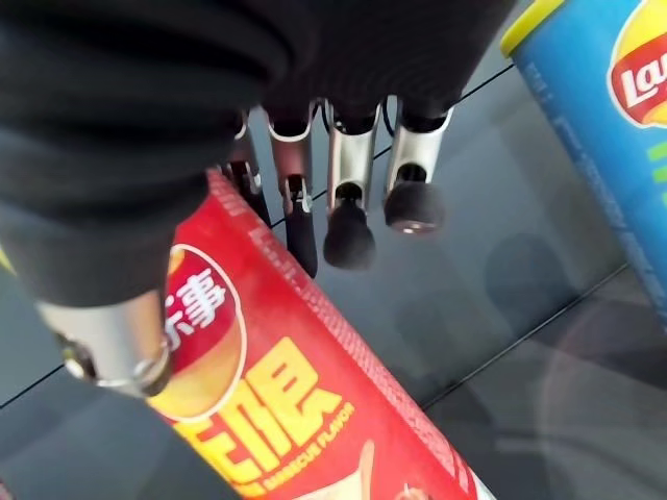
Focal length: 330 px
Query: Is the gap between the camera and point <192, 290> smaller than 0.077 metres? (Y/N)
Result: N
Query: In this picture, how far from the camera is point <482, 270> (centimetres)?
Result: 32.0 centimetres
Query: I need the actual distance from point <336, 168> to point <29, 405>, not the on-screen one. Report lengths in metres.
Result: 0.369 metres
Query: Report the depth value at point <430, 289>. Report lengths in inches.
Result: 12.5 inches
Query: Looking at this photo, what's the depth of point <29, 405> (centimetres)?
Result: 30.7 centimetres
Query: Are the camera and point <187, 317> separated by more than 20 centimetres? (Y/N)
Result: N
